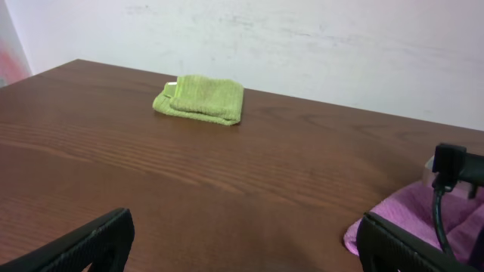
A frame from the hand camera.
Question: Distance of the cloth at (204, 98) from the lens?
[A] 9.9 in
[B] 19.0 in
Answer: B

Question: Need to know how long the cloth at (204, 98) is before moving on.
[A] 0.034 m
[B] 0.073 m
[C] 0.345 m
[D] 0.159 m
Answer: D

